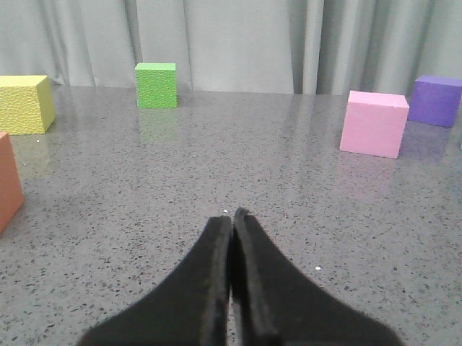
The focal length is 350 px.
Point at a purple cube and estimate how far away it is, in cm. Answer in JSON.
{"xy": [437, 99], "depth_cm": 50.8}
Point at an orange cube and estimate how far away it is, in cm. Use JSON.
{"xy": [8, 181], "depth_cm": 26.7}
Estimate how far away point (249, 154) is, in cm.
39.8
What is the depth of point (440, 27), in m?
0.66
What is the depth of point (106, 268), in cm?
22.4
